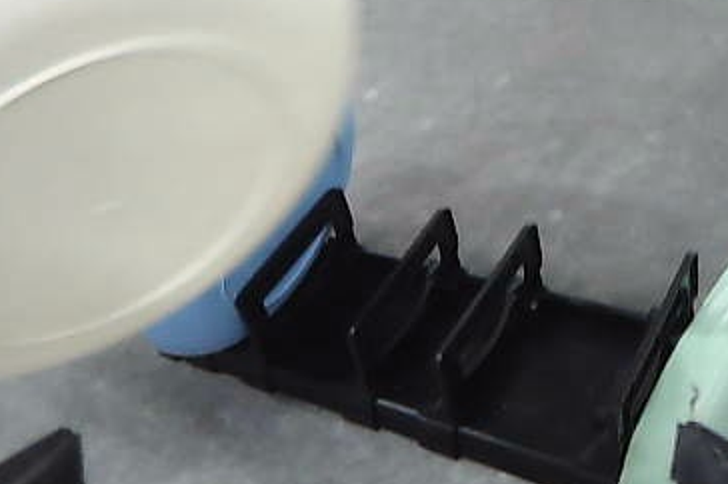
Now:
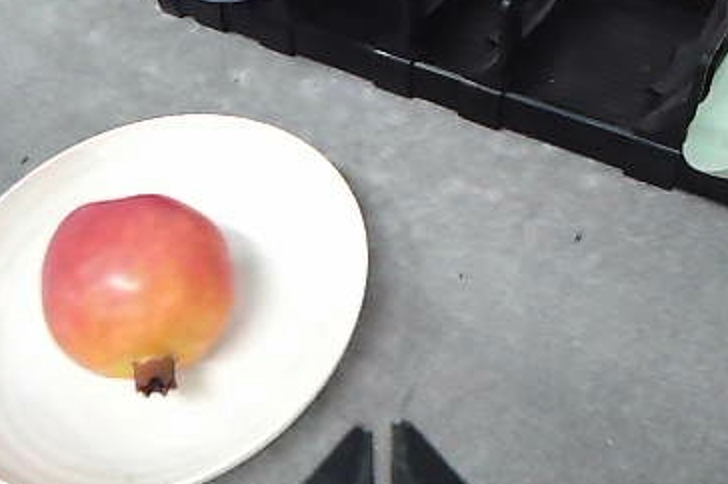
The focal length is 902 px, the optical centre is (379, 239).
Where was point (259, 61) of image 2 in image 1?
[243, 399]
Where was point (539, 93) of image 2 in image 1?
[488, 425]
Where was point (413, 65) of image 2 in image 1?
[375, 402]
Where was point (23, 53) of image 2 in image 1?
[36, 405]
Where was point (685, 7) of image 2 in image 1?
[621, 326]
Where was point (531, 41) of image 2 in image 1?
[476, 377]
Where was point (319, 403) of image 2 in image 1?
out of view
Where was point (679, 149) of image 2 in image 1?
out of view
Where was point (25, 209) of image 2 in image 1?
out of view
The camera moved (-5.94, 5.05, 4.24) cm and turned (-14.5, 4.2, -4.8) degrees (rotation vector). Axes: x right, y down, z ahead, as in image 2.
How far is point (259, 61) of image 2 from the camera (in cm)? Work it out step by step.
Same point in image 1: (243, 399)
Lens distortion: small
Corrected for the turn = (243, 399) rotated by (14.5, -4.2, 4.8) degrees = (173, 155)
Disparity in y = 155 - 61 = 94 px
Pixels from centre = 155 - 239 = -84 px
Depth = (focal length * move down - pixels from centre * move ahead) / disparity = (902 * 5.05 - (-84) * 4.24) / 94 = (4555.1 - (-356.16)) / 94 = 4911.26 / 94 = 52.2 cm
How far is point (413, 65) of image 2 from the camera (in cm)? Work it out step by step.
Same point in image 1: (375, 402)
Lens distortion: small
Corrected for the turn = (375, 402) rotated by (14.5, -4.2, 4.8) degrees = (305, 169)
Disparity in x = 305 - 413 = -108 px
Pixels from centre = 305 - 379 = -74 px
Depth = (focal length * move right - pixels from centre * move ahead) / disparity = (902 * (-5.94) - (-74) * 4.24) / (-108) = (-5357.88 - (-313.76)) / (-108) = -5044.12 / (-108) = 46.7 cm
